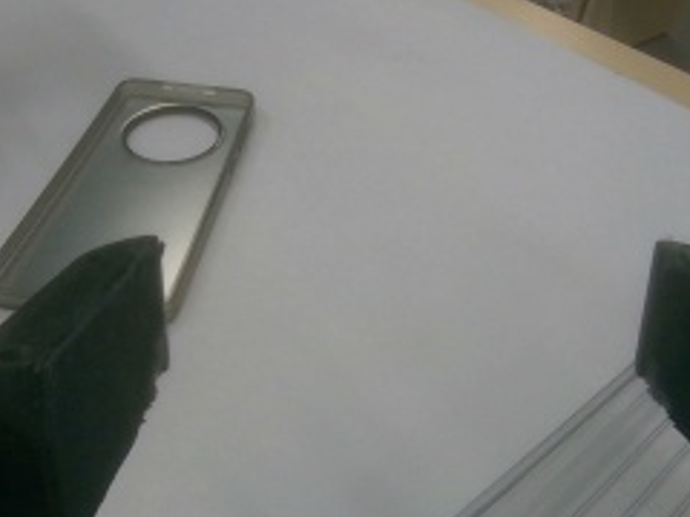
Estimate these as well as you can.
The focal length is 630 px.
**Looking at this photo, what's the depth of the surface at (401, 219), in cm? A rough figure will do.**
30 centimetres.

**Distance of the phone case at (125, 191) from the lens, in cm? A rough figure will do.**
30 centimetres.

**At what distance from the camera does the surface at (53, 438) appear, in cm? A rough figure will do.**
7 centimetres.

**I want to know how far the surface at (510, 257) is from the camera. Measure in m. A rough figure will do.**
0.29 metres.

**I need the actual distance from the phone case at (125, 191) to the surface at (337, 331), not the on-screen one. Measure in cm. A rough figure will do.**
13 centimetres.

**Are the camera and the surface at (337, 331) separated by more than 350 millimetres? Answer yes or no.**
No.

